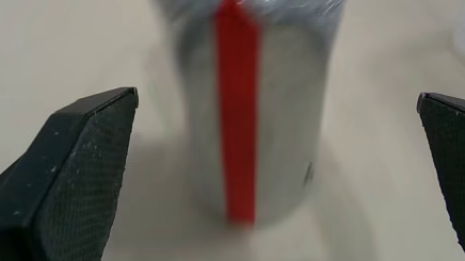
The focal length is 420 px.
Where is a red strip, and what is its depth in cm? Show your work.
Pixel: (237, 109)
Endpoints: (219, 109), (257, 109)
Size in the image = 257 - 219 = 38 px
Actual size ~ 1.1 cm
Distance from the camera = focal length * actual size / size in the image = 420 * 1.1 / 38 = 12.2 cm
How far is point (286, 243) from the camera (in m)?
0.152
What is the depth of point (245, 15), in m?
0.095
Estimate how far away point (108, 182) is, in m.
0.081
